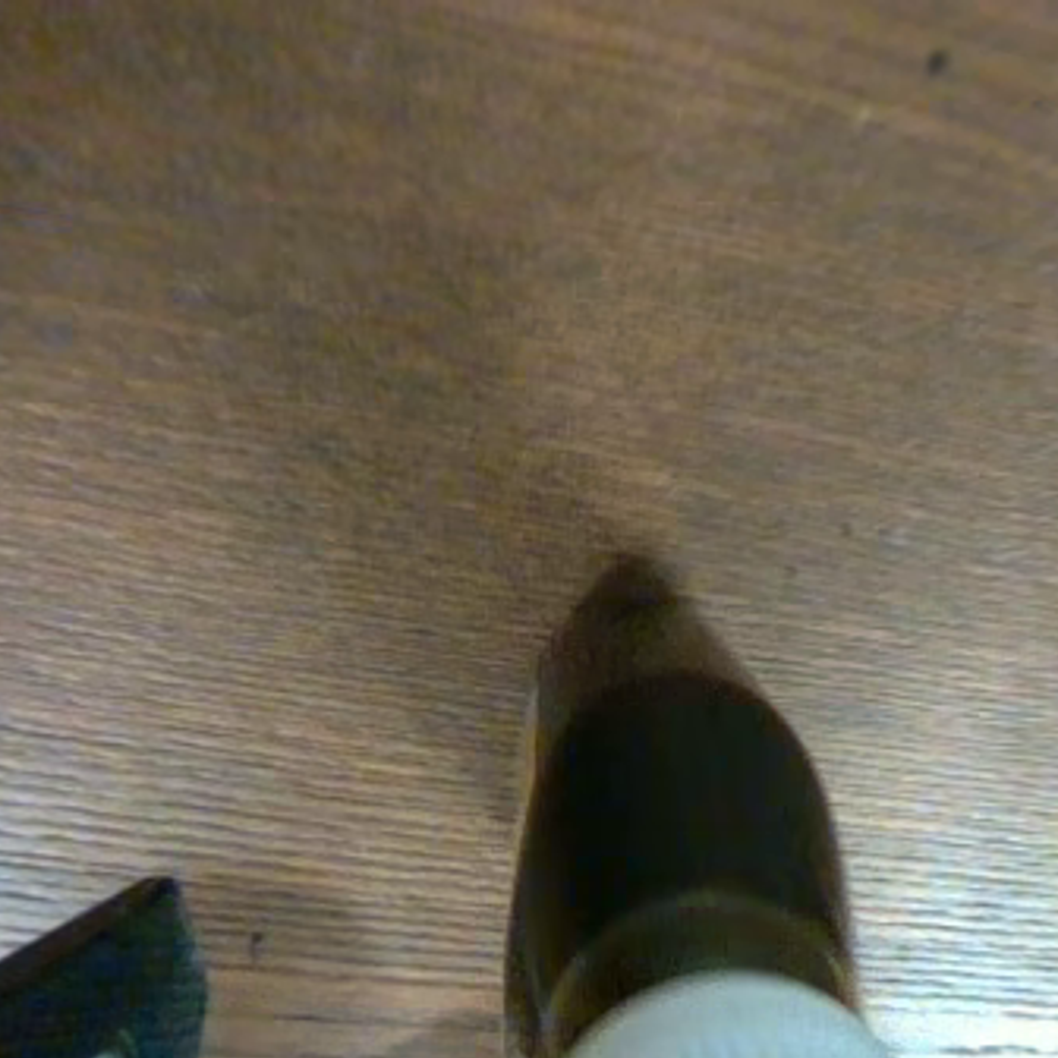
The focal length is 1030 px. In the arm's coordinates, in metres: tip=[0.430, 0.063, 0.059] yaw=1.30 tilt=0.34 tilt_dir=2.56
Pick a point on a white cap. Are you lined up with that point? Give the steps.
White cap: pixel (728, 1053)
Where the gripper would land: (627, 719)
Offset right in the picture ≈ 0.001 m
Offset up in the picture ≈ 0.009 m (measured parallel to the ground, though from here the point appears below the landing spot)
Picture right, in the arm's axes = (cos(yaw), sin(yaw)) = (cos(1.30), sin(1.30)) = (0.267, 0.964)
Picture up, in the arm's axes = (-sin(yaw), cos(yaw)) = (-0.964, 0.267)
Move = offset right * picture right + offset up * picture up = 0.001 * (0.267, 0.964) + 0.009 * (-0.964, 0.267) = (-0.008, 0.003) m
Goal = tip + move = (0.430, 0.063) + (-0.008, 0.003) = (0.422, 0.066) m
Length of the move = sqrt((-0.008)^2 + 0.003^2) = 0.009 m
Lined up (within 0.02 m)? 0.009 < 0.02, so yes
